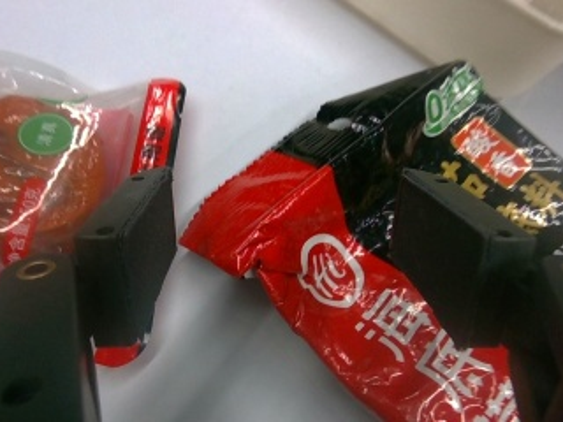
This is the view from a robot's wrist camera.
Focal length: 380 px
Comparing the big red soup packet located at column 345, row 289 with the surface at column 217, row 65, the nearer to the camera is the big red soup packet located at column 345, row 289.
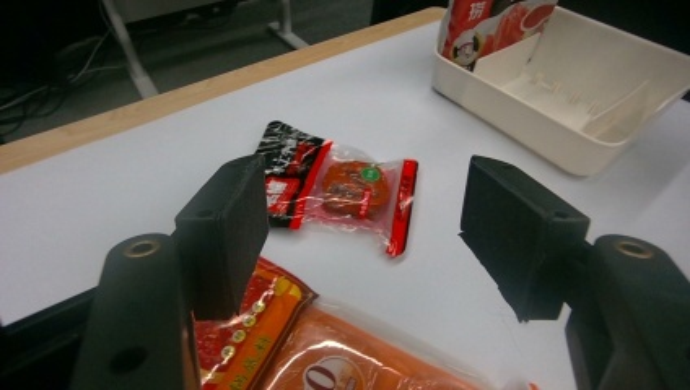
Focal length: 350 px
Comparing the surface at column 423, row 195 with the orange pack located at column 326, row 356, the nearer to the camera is the orange pack located at column 326, row 356.
